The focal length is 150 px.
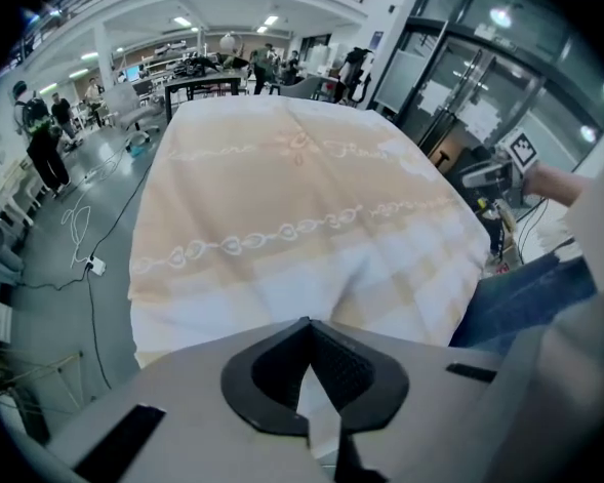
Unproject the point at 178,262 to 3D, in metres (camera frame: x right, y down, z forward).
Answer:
(-0.105, 0.017, 0.112)

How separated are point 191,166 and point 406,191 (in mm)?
356

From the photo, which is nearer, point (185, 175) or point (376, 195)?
point (185, 175)

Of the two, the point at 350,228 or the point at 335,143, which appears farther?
the point at 335,143

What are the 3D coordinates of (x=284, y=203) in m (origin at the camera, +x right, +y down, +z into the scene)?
(-0.019, -0.043, 0.170)

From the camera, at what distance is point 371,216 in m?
0.200

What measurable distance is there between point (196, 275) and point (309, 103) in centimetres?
59.0

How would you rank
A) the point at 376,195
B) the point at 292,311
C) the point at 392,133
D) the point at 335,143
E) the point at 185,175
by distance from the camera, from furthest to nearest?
the point at 392,133, the point at 335,143, the point at 376,195, the point at 185,175, the point at 292,311

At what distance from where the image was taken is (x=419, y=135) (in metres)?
1.981

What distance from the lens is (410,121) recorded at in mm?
2043

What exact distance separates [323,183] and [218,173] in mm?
135

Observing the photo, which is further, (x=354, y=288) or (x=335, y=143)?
(x=335, y=143)

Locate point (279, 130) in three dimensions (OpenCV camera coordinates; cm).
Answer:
(-4.4, -21.2, 26.1)

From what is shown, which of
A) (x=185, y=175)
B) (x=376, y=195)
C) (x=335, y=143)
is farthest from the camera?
(x=335, y=143)

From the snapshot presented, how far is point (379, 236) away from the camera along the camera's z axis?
0.186 meters

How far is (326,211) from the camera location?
0.180 m

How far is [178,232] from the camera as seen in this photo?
0.122m

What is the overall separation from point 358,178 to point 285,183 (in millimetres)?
124

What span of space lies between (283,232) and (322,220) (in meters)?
0.048

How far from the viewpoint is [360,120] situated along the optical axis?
412mm

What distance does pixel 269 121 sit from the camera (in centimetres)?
27.8

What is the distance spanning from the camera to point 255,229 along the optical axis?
145 millimetres

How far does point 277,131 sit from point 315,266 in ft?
0.865
